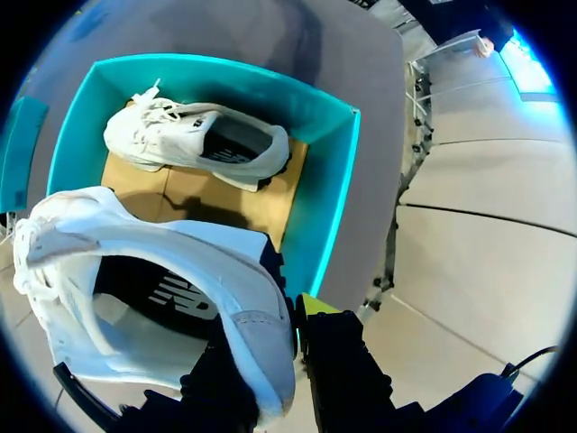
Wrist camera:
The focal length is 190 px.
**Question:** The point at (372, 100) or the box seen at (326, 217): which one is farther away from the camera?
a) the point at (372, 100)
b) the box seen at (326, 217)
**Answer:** a

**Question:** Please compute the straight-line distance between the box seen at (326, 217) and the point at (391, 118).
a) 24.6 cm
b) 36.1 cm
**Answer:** b

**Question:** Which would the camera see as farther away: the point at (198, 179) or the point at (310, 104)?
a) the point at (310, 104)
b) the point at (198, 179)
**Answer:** b

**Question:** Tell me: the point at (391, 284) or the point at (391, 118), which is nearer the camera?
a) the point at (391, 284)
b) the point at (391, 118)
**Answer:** b

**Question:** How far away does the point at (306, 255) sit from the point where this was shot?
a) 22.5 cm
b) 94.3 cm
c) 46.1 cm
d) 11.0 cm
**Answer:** a

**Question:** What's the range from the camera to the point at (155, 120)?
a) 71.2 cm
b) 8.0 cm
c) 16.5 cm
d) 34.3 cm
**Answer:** c

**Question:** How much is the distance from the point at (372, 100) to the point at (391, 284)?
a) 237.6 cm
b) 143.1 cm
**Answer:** b

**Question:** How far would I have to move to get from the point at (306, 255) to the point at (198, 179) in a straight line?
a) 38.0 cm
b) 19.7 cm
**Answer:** b

